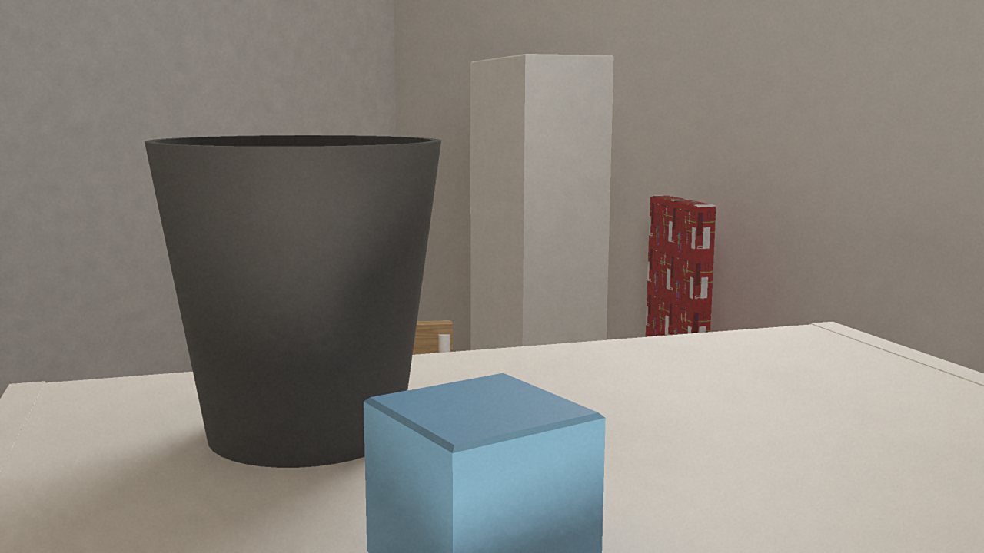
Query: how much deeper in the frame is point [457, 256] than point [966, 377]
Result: 387.4 centimeters
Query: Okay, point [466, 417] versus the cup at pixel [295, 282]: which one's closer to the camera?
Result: Point [466, 417]
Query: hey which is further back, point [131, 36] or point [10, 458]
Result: Point [131, 36]
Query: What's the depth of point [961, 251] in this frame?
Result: 300.3 centimeters
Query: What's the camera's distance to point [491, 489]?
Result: 20.1 centimeters
